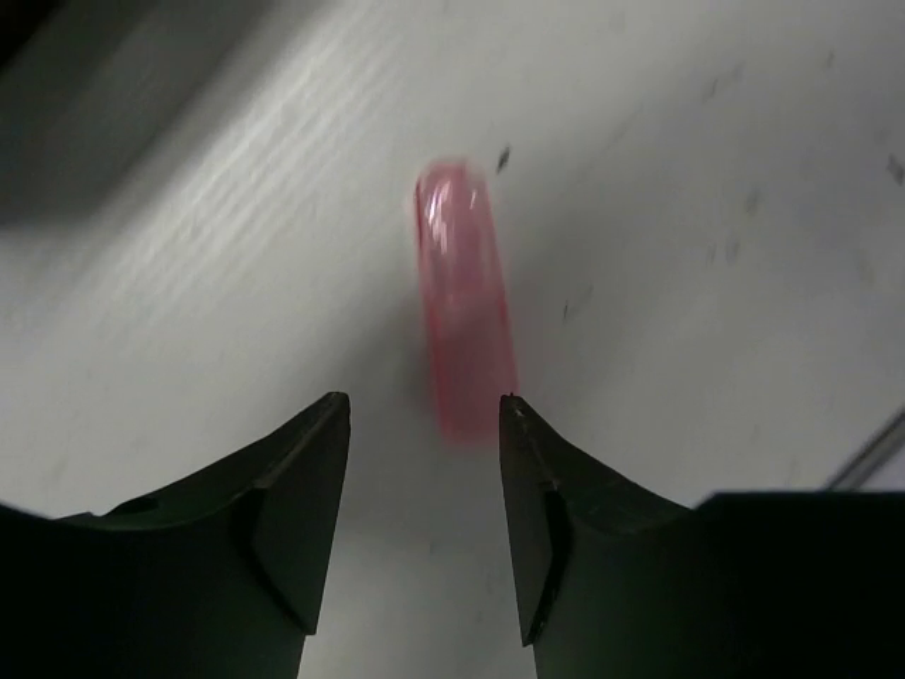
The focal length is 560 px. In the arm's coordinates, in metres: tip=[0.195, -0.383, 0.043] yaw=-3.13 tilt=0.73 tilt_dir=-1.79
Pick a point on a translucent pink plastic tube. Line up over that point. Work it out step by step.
Translucent pink plastic tube: pixel (467, 317)
Going straight down, the gripper lands at: (408, 382)
Error right in the picture ≈ 0.018 m
Error up in the picture ≈ 0.021 m
Picture right, in the arm's axes = (cos(yaw), sin(yaw)) = (cos(-3.13), sin(-3.13)) = (-1.000, -0.012)
Picture up, in the arm's axes = (-sin(yaw), cos(yaw)) = (0.012, -1.000)
Move = error right * picture right + error up * picture up = 0.018 * (-1.000, -0.012) + 0.021 * (0.012, -1.000) = (-0.018, -0.021) m
Target = tip + move = (0.195, -0.383) + (-0.018, -0.021) = (0.177, -0.404) m
Distance to move = sqrt((-0.018)^2 + (-0.021)^2) = 0.028 m
Lined up before moving (within 0.02 m)? 0.028 >= 0.02, so no
